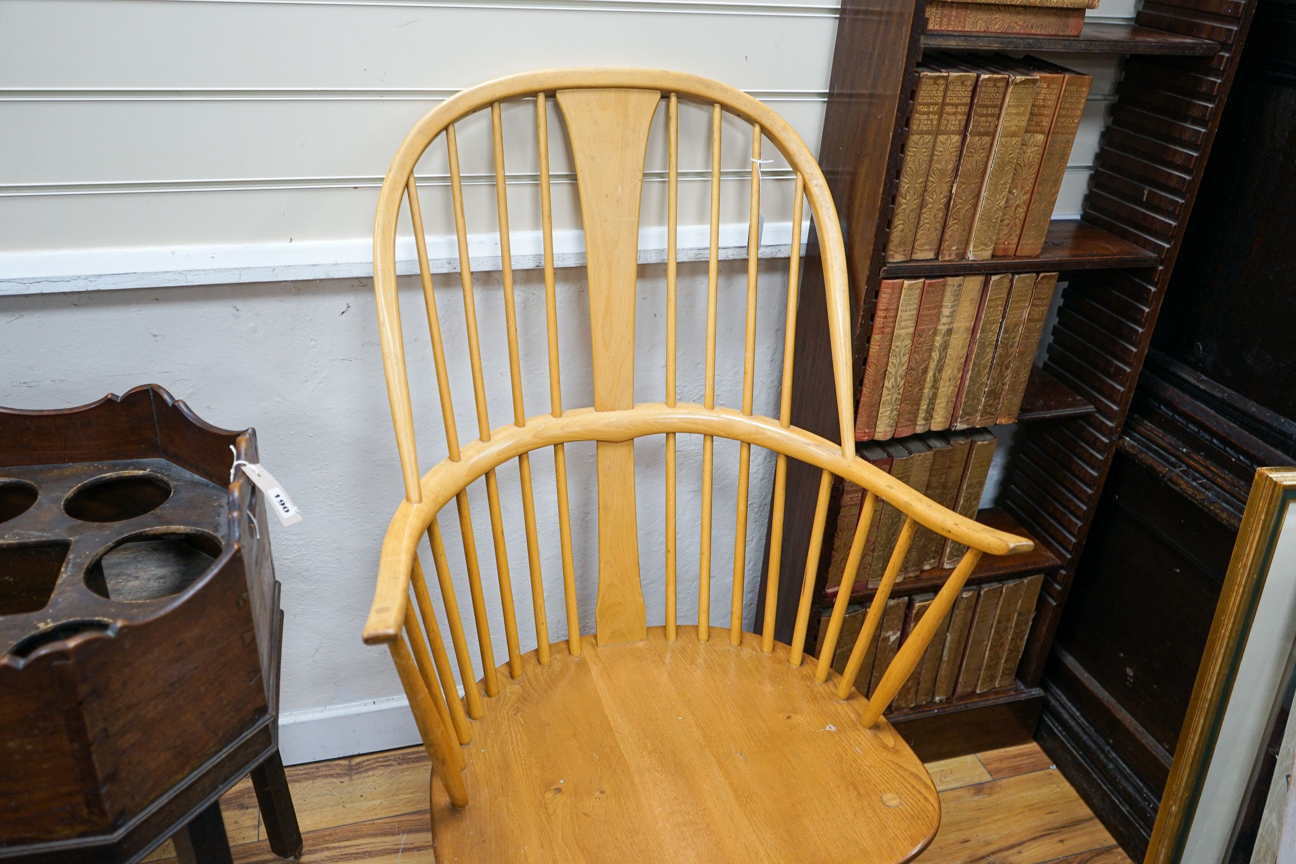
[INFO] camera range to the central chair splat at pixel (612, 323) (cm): 139
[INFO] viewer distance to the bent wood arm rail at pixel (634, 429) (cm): 141
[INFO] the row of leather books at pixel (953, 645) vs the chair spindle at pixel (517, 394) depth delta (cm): 36
